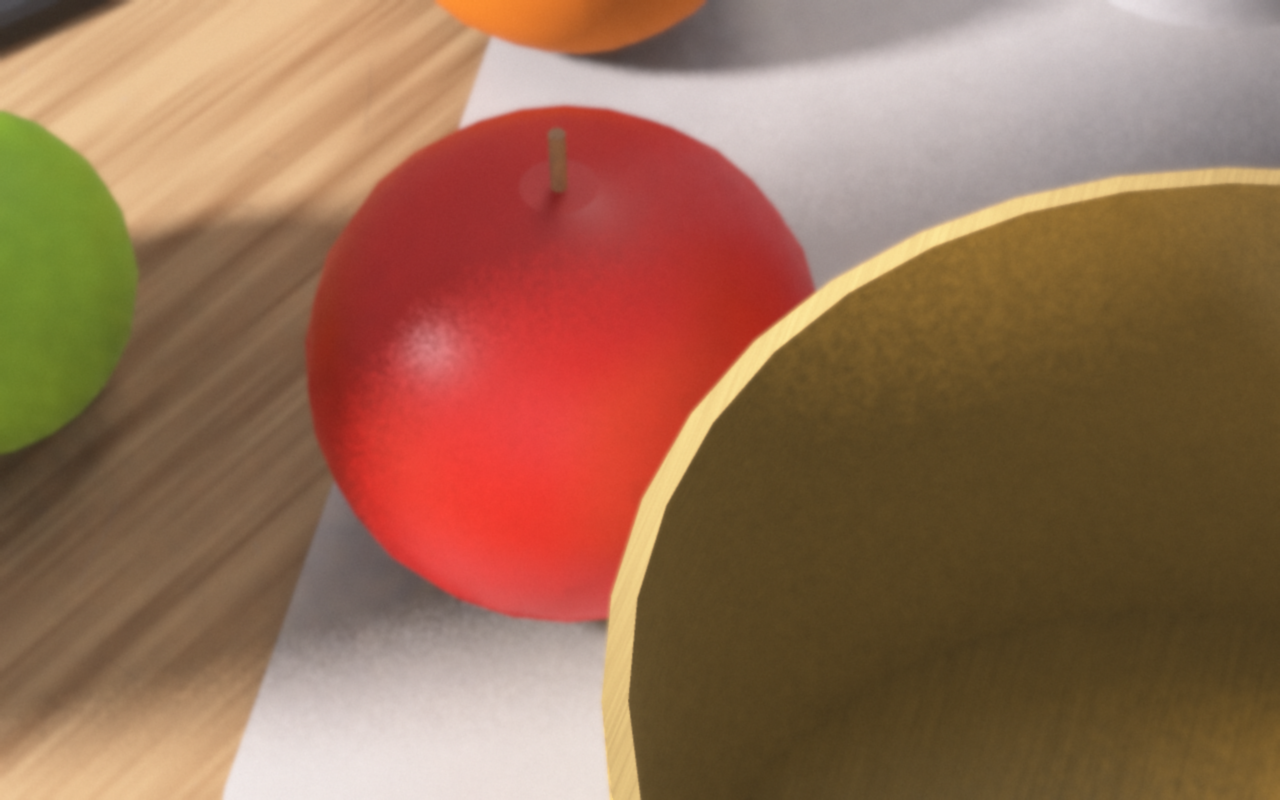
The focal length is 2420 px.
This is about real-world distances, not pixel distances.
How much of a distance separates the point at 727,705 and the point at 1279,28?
0.740ft

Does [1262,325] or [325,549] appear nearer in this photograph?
[1262,325]

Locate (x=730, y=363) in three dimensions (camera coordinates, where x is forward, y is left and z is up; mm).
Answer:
(350, -13, 5)

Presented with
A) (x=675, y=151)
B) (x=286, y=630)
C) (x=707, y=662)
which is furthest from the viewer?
(x=286, y=630)

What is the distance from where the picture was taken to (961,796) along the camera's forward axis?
14.46 inches

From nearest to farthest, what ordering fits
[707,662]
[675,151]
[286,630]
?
[707,662] → [675,151] → [286,630]

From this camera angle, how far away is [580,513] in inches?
13.72

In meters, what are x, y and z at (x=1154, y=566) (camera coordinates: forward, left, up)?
(0.383, -0.081, -0.026)

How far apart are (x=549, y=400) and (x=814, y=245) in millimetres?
123

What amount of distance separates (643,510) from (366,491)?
8.5cm

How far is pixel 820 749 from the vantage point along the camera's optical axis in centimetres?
37.3

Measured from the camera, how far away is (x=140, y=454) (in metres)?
0.421

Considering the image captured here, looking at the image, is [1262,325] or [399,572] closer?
[1262,325]

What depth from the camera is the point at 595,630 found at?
0.394 metres

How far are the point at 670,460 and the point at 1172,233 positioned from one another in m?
0.084

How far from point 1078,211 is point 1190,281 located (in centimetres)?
2.4

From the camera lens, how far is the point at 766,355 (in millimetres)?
304

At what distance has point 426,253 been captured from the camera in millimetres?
352

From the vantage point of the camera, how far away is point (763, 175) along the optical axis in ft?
1.530

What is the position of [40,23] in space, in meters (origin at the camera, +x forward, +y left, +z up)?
(0.495, 0.122, 0.077)

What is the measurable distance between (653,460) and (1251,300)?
0.286 feet

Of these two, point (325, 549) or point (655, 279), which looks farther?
point (325, 549)

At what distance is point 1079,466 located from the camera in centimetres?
36.3
